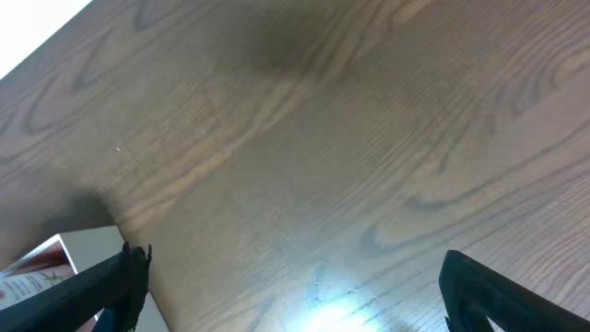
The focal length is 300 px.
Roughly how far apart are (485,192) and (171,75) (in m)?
0.443

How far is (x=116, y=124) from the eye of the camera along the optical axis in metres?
0.441

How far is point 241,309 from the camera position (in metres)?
0.385

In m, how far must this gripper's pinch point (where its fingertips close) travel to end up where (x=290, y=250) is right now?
0.296

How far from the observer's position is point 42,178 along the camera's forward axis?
1.490ft

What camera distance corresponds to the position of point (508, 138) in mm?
351

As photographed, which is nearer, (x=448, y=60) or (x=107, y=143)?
(x=448, y=60)

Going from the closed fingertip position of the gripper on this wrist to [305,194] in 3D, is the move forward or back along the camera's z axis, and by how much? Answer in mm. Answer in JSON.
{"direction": "forward", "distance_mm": 290}

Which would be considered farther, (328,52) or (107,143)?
(107,143)

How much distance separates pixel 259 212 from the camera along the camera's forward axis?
39.3cm

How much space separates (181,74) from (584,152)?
51.5 centimetres

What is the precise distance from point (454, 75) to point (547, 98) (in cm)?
10.6

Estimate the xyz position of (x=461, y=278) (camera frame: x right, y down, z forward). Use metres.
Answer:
(0.048, 0.032, 0.084)

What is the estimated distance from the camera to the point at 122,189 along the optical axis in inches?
16.91

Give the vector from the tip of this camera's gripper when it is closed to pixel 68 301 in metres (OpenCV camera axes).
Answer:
(-0.048, -0.005, -0.031)

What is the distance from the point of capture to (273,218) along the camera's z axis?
389mm

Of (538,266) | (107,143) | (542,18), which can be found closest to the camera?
(538,266)

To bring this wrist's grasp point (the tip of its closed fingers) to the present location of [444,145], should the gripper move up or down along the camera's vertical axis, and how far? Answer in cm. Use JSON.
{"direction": "up", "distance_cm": 5.9}

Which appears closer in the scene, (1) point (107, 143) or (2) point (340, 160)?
(2) point (340, 160)

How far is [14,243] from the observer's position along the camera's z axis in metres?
0.451

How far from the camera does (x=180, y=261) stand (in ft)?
1.328

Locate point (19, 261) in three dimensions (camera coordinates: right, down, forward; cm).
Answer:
(-31.5, 11.2, 34.2)

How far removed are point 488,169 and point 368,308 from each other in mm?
219

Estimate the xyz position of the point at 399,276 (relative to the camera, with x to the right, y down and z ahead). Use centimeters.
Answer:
(12.9, 13.4, 35.7)

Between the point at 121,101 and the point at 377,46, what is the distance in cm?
37.5

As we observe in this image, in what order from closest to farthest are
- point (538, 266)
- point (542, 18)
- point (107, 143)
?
1. point (538, 266)
2. point (542, 18)
3. point (107, 143)

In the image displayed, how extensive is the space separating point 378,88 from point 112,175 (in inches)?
15.51
